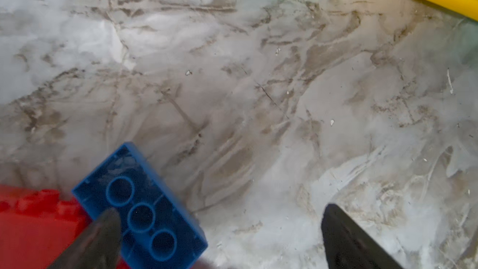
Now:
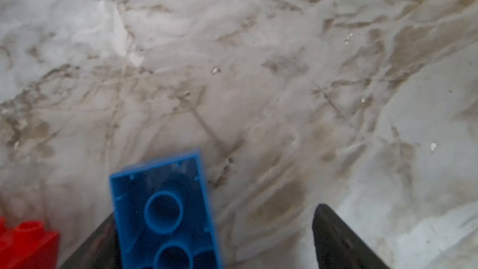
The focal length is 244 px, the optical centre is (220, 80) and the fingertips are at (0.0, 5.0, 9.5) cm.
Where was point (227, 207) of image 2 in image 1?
[197, 169]
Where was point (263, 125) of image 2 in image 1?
[222, 110]
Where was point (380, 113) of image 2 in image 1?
[298, 101]
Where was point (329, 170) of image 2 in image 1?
[267, 140]
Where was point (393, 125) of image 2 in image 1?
[307, 109]
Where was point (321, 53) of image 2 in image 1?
[260, 62]
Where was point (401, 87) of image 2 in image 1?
[311, 84]
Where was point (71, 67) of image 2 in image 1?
[78, 70]
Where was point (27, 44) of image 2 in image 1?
[42, 52]
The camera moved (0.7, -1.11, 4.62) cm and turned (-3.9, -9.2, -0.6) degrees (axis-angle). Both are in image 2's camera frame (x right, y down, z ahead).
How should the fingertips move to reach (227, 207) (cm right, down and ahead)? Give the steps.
Same point in image 1: (197, 169)
Lens distortion: small
Corrected for the turn = (197, 169) rotated by (3.9, 9.2, 0.6) degrees = (236, 150)
Parallax in y = 150 - 207 = -57 px
Pixels from centre = 150 - 80 = 70 px
Depth = (focal length × move down - pixels from centre × move ahead) / parallax = (244 × (-1.11) - 70 × 4.62) / (-57) = (-270.84 - 323.4) / (-57) = -594.24 / (-57) = 10.4 cm
Right of the camera ≈ 0.3 cm
Down from the camera ≈ 5.0 cm
From the fingertips = (right, down, depth) - fingertips = (0.3, 5.0, 10.4) - (0.0, 5.0, 9.5) = (0.3, 0.0, 0.9) cm
Between the fingers? maybe
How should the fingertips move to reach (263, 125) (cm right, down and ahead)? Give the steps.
Same point in image 1: (222, 110)
Lens distortion: small
Corrected for the turn = (222, 110) rotated by (3.9, 9.2, 0.6) degrees = (261, 94)
Parallax in y = 94 - 125 = -31 px
Pixels from centre = 94 - 80 = 14 px
Depth = (focal length × move down - pixels from centre × move ahead) / parallax = (244 × (-1.11) - 14 × 4.62) / (-31) = (-270.84 - 64.68) / (-31) = -335.52 / (-31) = 10.8 cm
Right of the camera ≈ 1.9 cm
Down from the camera ≈ 1.8 cm
From the fingertips = (right, down, depth) - fingertips = (1.9, 1.8, 10.8) - (0.0, 5.0, 9.5) = (1.9, -3.2, 1.3) cm
Between the fingers? no
